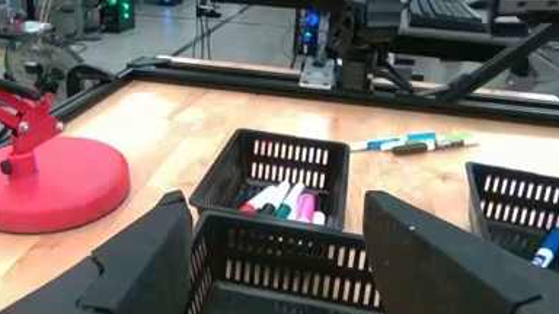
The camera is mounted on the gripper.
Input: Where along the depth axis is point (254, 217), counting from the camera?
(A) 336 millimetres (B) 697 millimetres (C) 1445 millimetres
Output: A
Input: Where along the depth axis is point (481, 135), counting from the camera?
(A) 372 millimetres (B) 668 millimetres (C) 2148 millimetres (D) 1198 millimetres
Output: B
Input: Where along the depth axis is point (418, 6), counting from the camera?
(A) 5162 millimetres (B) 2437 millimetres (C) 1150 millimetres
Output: C
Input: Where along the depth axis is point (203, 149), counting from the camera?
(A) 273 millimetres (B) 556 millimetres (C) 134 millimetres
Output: B
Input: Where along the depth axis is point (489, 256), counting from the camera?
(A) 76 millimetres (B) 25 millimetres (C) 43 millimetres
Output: A
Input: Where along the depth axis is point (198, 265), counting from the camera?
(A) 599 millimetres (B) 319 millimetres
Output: B
